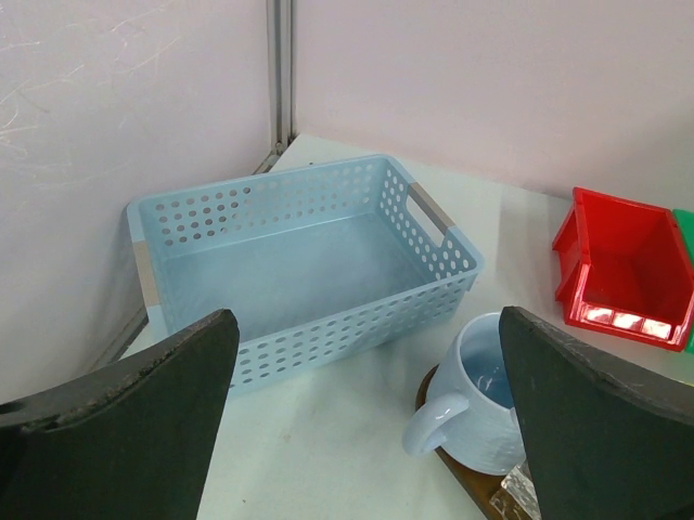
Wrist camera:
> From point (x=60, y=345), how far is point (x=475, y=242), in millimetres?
approximately 465 millimetres
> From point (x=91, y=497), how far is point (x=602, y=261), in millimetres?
approximately 628 millimetres
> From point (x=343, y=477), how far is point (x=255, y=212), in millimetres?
approximately 300 millimetres
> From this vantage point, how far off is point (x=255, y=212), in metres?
approximately 0.540 metres
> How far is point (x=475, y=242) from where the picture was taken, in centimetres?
approximately 59.6 centimetres
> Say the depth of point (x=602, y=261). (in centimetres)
approximately 58.1 centimetres
